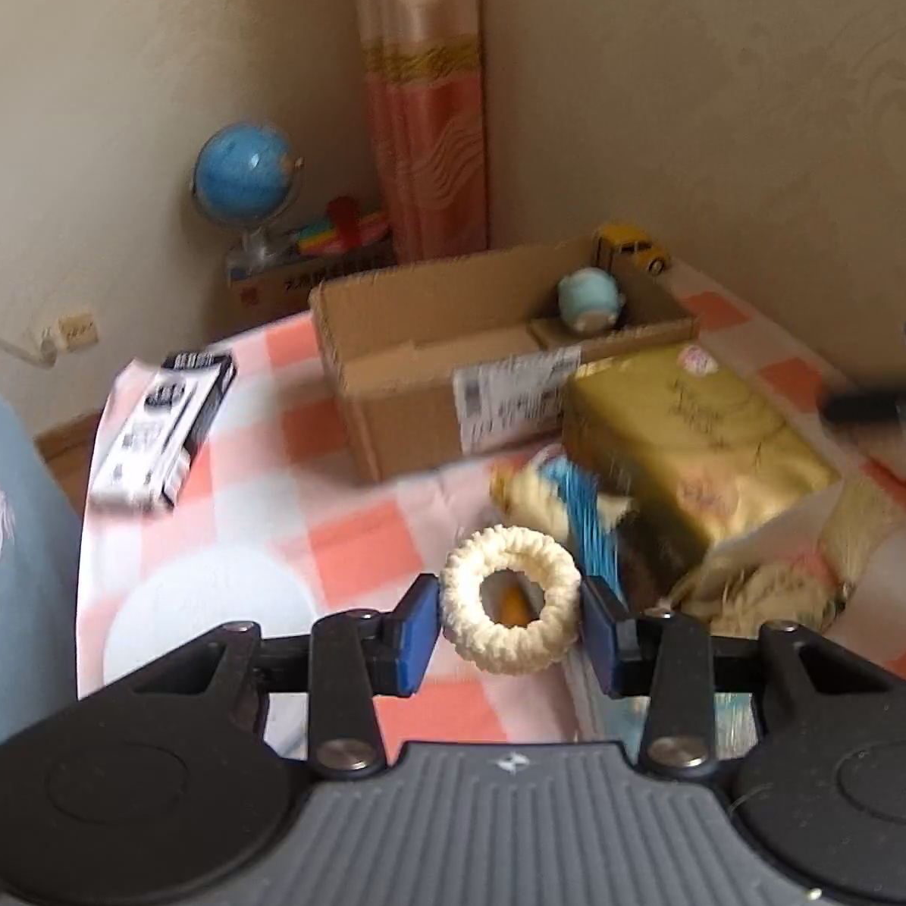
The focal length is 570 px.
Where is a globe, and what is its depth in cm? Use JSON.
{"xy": [246, 173], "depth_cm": 84.9}
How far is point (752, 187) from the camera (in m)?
0.433
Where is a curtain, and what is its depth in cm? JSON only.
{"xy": [428, 135], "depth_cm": 76.8}
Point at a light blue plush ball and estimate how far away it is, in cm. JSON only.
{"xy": [590, 299], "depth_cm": 39.8}
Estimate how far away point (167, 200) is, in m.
0.948
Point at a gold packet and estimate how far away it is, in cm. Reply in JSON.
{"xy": [694, 446], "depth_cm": 26.4}
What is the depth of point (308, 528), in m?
0.311
